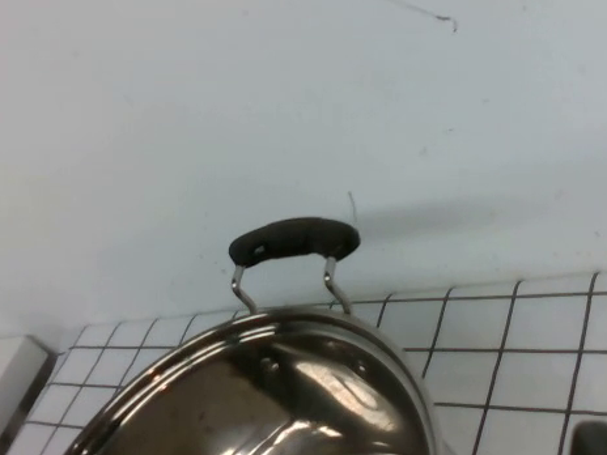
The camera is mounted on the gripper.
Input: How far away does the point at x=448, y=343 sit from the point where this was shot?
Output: approximately 0.507 meters
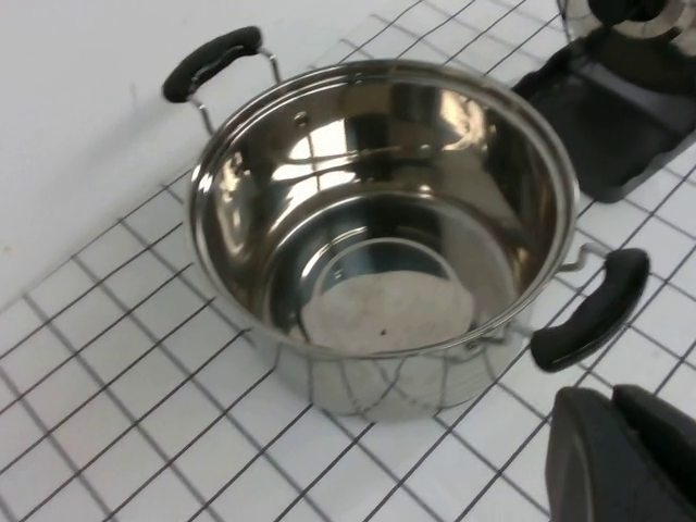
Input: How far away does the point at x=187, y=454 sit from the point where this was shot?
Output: approximately 0.463 meters
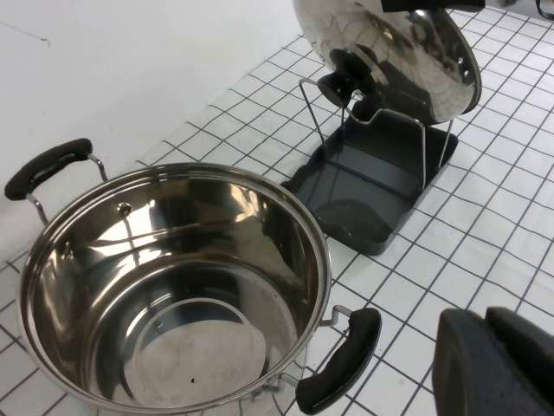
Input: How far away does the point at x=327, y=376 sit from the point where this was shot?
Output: approximately 0.318 meters
